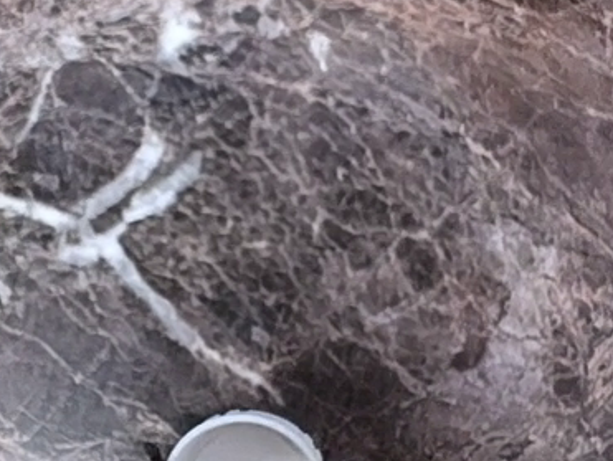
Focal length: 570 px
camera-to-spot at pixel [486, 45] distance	11.5 cm.
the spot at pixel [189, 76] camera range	11.3 cm.
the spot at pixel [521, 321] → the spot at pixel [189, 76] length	8.4 cm.
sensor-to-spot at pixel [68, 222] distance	10.8 cm.
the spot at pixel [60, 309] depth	10.5 cm.
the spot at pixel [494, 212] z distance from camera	10.9 cm.
